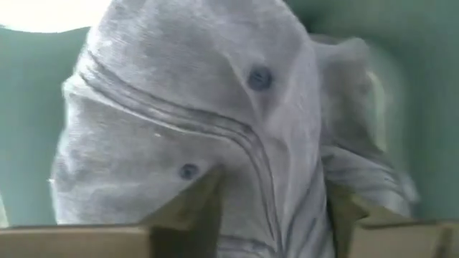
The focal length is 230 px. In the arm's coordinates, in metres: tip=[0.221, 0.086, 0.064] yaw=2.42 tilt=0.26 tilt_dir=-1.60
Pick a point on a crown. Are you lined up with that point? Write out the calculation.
Crown: pixel (251, 165)
Spot straight below the gripper: (252, 171)
Gap right in the image ≈ 0.001 m
Gap up in the image ≈ 0.009 m
Image right, in the arm's axes = (cos(yaw), sin(yaw)) = (cos(2.42), sin(2.42)) = (-0.751, 0.661)
Image up, in the arm's axes = (-sin(yaw), cos(yaw)) = (-0.661, -0.751)
Move = gap right × image right + gap up × image up = 0.001 × (-0.751, 0.661) + 0.009 × (-0.661, -0.751) = (-0.007, -0.006) m
New position = tip + move = (0.221, 0.086) + (-0.007, -0.006) = (0.214, 0.080) m
Distance to move = √((-0.007)² + (-0.006)²) = 0.009 m
Lined up (within 0.02 m)? 0.009 < 0.02, so yes
